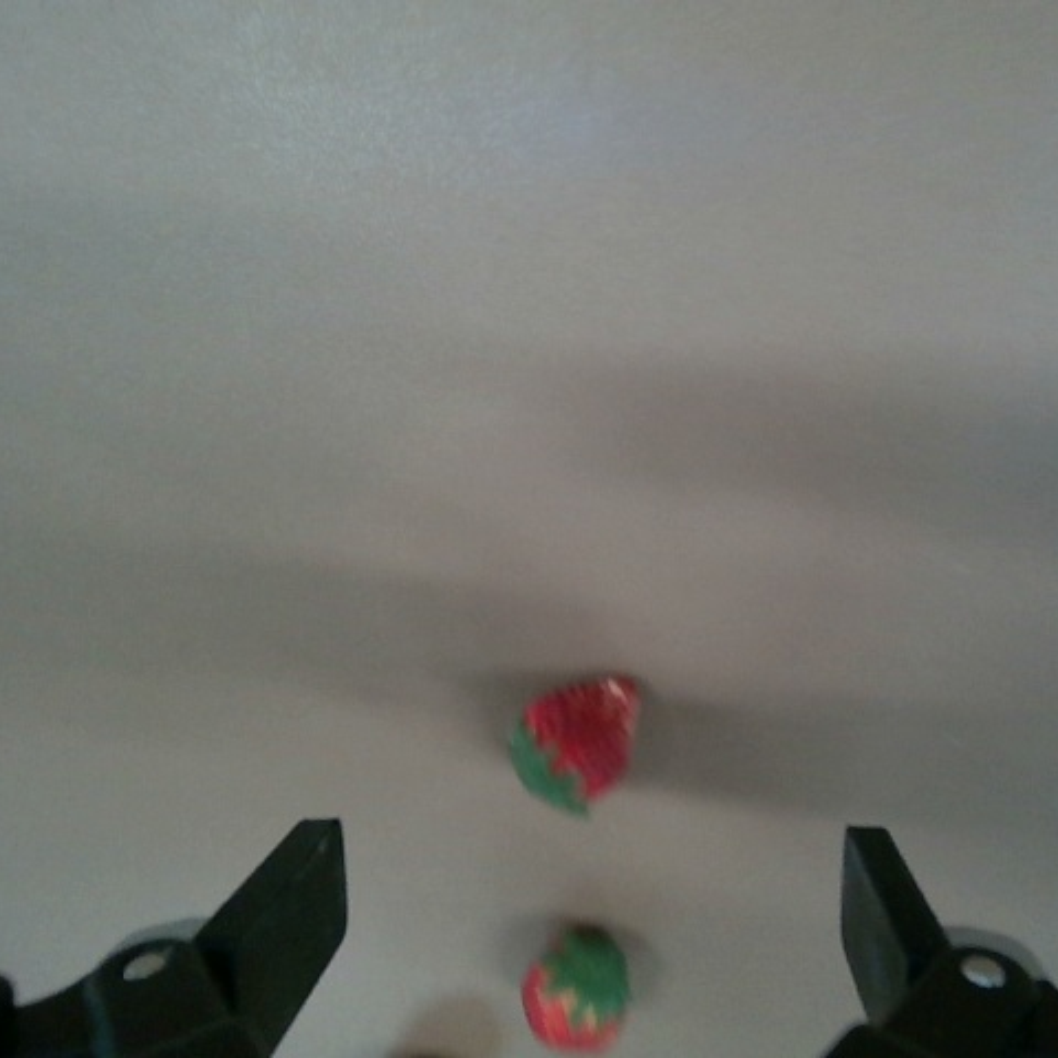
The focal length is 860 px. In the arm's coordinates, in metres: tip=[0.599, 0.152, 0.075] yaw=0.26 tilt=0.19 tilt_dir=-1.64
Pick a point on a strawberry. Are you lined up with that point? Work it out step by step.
Strawberry: pixel (571, 743)
Where the gripper would land: (633, 663)
Error right in the image ≈ -0.014 m
Error up in the image ≈ -0.014 m
Image right, in the arm's axes = (cos(yaw), sin(yaw)) = (cos(0.26), sin(0.26)) = (0.966, 0.257)
Image up, in the arm's axes = (-sin(yaw), cos(yaw)) = (-0.257, 0.966)
Move = error right × image right + error up × image up = -0.014 × (0.966, 0.257) + (-0.014) × (-0.257, 0.966) = (-0.010, -0.017) m
Target = tip + move = (0.599, 0.152) + (-0.010, -0.017) = (0.589, 0.135) m
Distance to move = √((-0.010)² + (-0.017)²) = 0.01972 m
Lined up (within 0.02 m)? 0.01972 < 0.02, so yes
